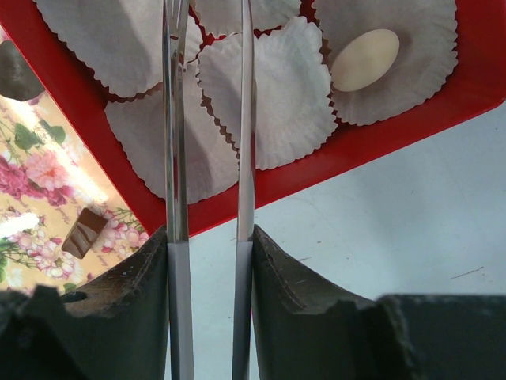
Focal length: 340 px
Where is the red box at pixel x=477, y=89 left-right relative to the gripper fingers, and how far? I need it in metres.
right: 0.138 metres
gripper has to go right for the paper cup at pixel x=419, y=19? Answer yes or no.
yes
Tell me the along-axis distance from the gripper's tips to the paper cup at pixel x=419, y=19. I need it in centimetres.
approximately 11.0 centimetres
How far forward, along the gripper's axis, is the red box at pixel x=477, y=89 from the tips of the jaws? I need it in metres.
approximately 0.070 metres
